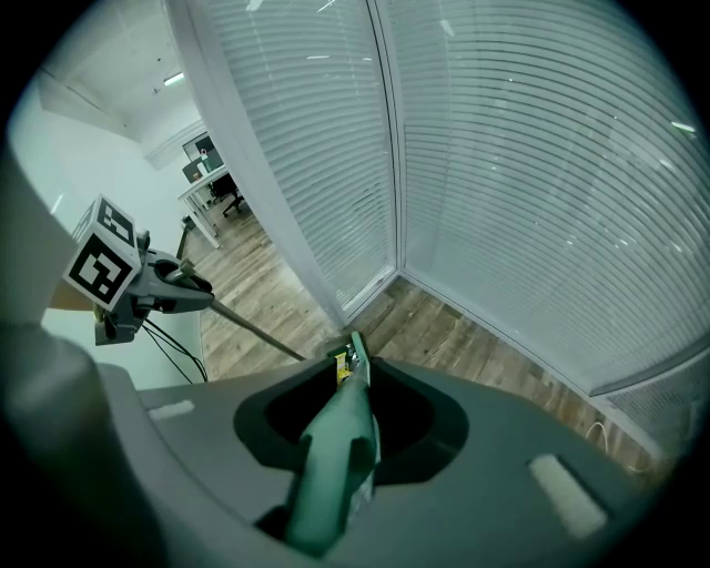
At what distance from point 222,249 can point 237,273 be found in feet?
2.300

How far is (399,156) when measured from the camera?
47.2cm

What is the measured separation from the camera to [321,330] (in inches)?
32.47

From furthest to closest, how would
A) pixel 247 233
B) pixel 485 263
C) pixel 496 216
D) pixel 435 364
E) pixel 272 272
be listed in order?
pixel 247 233 > pixel 272 272 > pixel 435 364 > pixel 485 263 > pixel 496 216

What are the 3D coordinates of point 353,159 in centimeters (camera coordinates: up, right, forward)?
(33.7, -0.3, 41.5)

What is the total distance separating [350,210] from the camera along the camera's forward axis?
518mm

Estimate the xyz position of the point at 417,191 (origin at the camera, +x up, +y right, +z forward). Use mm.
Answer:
(310, 223, 534)

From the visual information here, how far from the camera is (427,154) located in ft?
1.361

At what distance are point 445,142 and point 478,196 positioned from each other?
0.585 ft

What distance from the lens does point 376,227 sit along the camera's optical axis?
0.659 meters

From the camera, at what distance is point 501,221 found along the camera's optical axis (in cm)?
37.6

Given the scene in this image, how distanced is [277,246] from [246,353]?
768mm

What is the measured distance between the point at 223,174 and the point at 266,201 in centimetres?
194.3

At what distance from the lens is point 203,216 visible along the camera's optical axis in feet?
5.427

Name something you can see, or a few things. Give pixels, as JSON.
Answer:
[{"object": "dustpan", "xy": [345, 364]}, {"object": "green broom handle", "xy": [333, 460]}]

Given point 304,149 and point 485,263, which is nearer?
point 304,149

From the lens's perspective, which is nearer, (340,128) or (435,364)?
(340,128)

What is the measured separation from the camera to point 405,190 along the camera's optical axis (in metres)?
0.565
